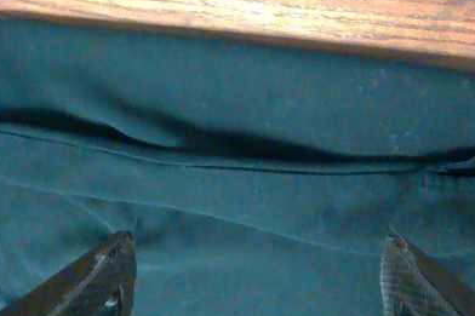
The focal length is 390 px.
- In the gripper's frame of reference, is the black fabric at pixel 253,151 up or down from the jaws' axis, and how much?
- down: 4.9 centimetres
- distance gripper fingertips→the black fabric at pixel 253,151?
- 15.3 centimetres
